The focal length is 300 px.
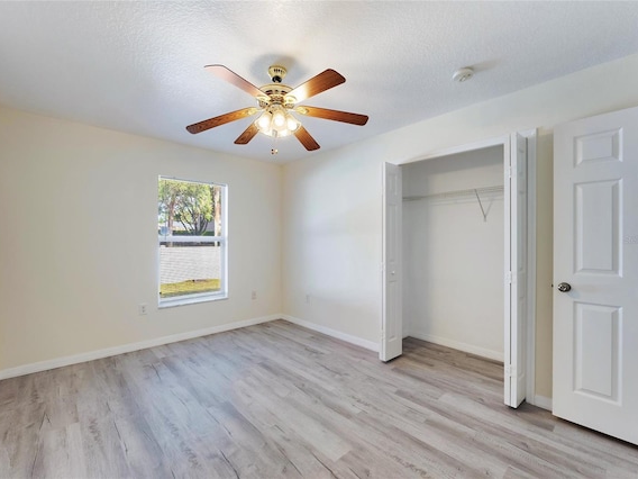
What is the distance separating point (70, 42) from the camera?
1.80 meters

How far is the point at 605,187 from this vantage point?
6.87ft

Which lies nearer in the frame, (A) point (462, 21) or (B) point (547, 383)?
(A) point (462, 21)

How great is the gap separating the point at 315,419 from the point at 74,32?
2.97 metres

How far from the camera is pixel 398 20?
1738mm

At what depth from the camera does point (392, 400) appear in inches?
97.1

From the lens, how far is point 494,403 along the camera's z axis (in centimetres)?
246

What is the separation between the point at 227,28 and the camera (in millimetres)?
1733

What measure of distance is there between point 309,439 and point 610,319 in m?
2.14

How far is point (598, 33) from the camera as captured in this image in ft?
6.24

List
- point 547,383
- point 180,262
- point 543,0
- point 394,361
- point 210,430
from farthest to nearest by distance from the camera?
point 180,262, point 394,361, point 547,383, point 210,430, point 543,0

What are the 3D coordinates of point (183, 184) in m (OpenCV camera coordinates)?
(-1.85, -0.74, 3.98)

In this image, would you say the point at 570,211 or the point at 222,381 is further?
the point at 222,381

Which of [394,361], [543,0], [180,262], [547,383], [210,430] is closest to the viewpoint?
[543,0]

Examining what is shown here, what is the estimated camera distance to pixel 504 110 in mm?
2680

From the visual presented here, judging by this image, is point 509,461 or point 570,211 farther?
point 570,211

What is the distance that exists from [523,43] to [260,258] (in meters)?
3.86

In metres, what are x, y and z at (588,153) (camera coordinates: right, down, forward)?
(1.85, -0.59, 2.17)

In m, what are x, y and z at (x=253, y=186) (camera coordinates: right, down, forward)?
(-1.03, -0.83, 4.60)

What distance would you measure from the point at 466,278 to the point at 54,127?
15.6 ft

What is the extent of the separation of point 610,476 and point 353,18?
293cm

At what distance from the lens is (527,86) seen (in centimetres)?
252

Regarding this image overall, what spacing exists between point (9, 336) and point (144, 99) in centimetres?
258
